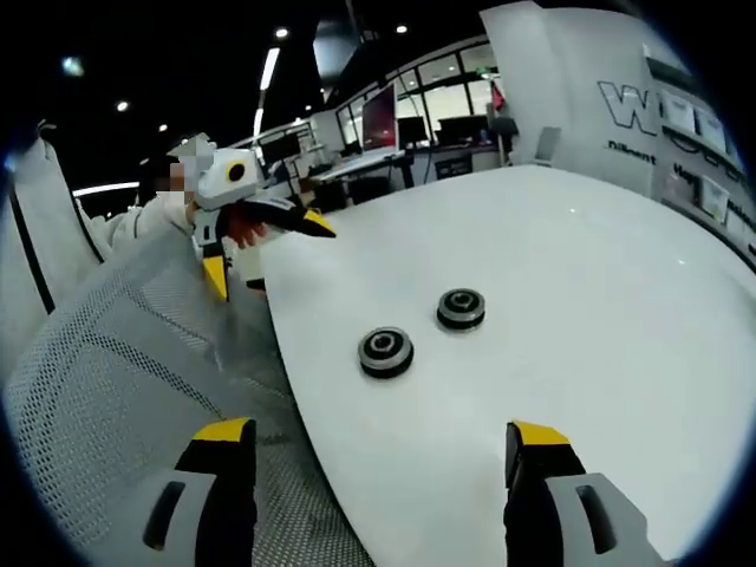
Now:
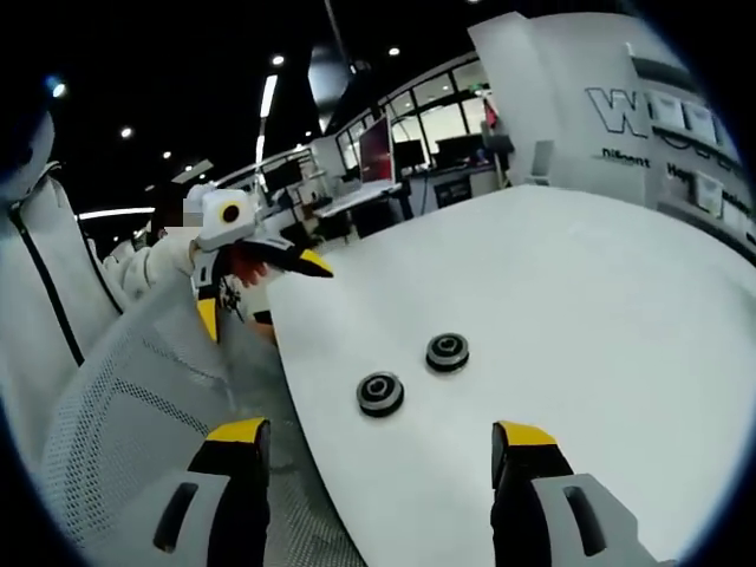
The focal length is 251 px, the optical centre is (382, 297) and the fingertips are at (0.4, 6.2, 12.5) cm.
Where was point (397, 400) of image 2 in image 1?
[405, 359]
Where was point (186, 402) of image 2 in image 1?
[165, 355]
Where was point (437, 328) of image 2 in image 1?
[447, 286]
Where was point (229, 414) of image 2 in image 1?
[217, 375]
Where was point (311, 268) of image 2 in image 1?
[313, 228]
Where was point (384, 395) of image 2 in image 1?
[390, 352]
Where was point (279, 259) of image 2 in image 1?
[280, 219]
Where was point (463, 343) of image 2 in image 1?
[479, 299]
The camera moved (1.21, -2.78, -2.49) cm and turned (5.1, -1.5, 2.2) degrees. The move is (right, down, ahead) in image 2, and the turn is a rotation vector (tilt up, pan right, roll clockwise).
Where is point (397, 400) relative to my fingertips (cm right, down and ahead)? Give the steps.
In image 1: (405, 359)
Lens distortion: small
Without the rotation = (405, 359) rotated by (-5.1, 1.5, -2.2) degrees = (415, 382)
Disparity in x = 415 - 397 = 18 px
Pixels from centre = 415 - 382 = 33 px
Depth = (focal length × move right - pixels from centre × move ahead) / disparity = (251 × 1.21 - 33 × (-2.49)) / 18 = (303.71 - (-82.17)) / 18 = 385.88 / 18 = 21.4 cm
Right of the camera ≈ 1.4 cm
Down from the camera ≈ 9.3 cm
Offset = (right, down, depth) - fingertips = (1.4, 9.3, 21.4) - (0.4, 6.2, 12.5) = (1.0, 3.1, 8.9) cm
If I closed now, would that point be between the fingertips? no
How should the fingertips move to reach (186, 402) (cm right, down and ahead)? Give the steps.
In image 1: (165, 355)
Lens distortion: too large to triangulate
Depth by eye ≈ 16.2 cm
Right of the camera ≈ -17.9 cm
Down from the camera ≈ 9.5 cm
Offset = (right, down, depth) - fingertips = (-17.9, 9.5, 16.2) - (0.4, 6.2, 12.5) = (-18.3, 3.3, 3.7) cm
If I closed now, would that point be between the fingertips? no
